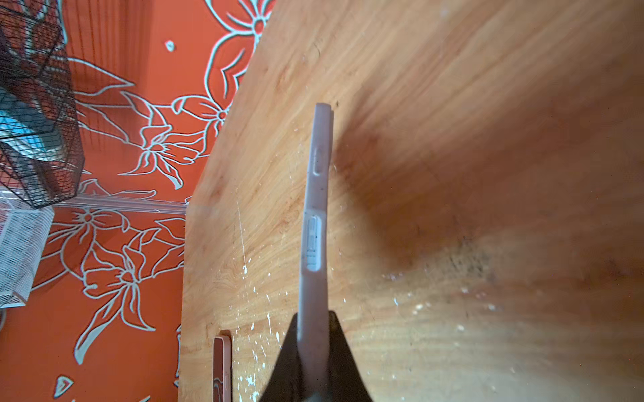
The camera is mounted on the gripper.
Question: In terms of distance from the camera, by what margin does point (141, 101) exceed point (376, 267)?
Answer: Depth difference is 355 mm.

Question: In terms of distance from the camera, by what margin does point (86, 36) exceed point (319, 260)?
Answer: Depth difference is 312 mm.

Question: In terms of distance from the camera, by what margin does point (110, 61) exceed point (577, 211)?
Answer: Depth difference is 346 mm.

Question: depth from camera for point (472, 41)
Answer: Approximately 128 mm.

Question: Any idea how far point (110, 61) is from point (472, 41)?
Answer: About 597 mm apart.

